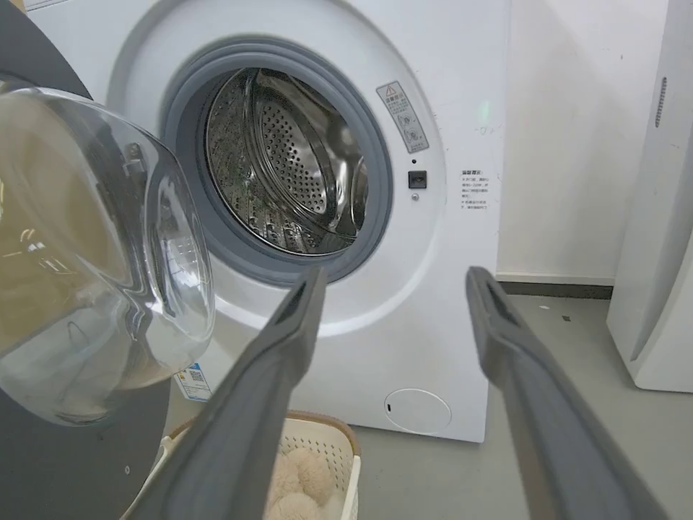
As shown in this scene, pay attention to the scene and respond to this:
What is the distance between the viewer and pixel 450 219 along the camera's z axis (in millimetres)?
415

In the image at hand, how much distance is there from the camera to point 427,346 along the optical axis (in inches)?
20.35

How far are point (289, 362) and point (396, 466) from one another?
2.057 ft

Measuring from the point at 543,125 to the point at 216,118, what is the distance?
685 mm

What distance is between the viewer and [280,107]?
30.72 inches

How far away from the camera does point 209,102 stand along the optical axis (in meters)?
0.517

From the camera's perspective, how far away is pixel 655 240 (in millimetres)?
548

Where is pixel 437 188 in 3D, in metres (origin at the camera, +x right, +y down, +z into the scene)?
(0.110, -0.086, 0.419)

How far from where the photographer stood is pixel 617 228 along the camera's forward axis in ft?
2.623

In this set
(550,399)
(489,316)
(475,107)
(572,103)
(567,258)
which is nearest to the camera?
(550,399)

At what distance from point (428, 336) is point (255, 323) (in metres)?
0.282

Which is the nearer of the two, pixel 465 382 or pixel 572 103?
pixel 465 382

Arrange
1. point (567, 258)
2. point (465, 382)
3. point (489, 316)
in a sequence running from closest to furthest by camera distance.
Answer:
point (489, 316) < point (465, 382) < point (567, 258)

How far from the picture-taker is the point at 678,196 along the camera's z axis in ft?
1.574

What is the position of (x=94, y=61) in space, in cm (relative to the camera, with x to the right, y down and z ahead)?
(-32.5, -25.8, 48.3)

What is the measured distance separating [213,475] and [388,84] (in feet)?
1.332

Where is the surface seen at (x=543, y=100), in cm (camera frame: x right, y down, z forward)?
(44.1, -35.8, 74.0)

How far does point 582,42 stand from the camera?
66.9 cm

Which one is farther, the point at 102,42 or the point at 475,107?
the point at 102,42

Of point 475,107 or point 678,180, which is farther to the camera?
point 678,180

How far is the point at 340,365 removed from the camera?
59.2 cm

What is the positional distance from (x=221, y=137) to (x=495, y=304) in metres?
0.610

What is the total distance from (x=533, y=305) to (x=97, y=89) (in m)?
1.017
